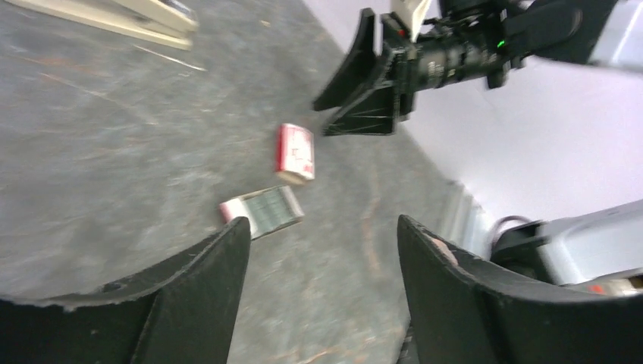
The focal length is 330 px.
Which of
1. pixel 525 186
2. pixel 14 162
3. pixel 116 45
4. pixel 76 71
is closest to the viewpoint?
pixel 14 162

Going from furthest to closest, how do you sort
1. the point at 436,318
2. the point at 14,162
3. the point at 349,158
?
the point at 349,158
the point at 14,162
the point at 436,318

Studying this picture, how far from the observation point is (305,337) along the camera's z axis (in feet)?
0.94

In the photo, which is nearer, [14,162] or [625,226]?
[14,162]

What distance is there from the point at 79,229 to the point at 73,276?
0.03 m

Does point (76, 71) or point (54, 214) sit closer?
point (54, 214)

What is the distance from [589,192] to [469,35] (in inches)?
18.27

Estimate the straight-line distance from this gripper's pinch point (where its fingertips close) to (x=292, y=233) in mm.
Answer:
187

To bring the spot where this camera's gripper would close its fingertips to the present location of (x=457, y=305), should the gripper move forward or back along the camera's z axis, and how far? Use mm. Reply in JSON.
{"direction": "back", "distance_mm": 68}

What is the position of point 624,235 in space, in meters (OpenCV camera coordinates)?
(0.283, 0.050, 0.309)

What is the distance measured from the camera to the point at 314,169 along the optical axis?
0.40 m

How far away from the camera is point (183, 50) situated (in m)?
0.35

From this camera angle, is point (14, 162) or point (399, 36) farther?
point (399, 36)

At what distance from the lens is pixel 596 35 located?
27.5cm

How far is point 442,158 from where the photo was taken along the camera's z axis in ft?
2.21

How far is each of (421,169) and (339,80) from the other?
0.974 feet

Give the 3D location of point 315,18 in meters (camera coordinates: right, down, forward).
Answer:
(-0.021, -0.313, 0.622)

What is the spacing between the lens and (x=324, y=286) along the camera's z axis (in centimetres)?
32.5

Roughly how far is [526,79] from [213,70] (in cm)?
51.3

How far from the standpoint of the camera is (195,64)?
35.4 centimetres

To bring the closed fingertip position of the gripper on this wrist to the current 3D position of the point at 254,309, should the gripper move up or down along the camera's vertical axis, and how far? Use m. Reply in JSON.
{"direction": "down", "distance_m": 0.084}

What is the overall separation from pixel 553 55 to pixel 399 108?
143mm

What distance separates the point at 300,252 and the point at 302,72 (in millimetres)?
290

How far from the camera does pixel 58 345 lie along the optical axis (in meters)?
0.05

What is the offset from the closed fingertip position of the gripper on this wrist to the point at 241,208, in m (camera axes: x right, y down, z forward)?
(-0.071, 0.004, 0.133)

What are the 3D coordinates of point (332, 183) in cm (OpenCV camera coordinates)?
(0.7, 0.1, 41.2)

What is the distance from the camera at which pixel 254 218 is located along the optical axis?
0.961 feet
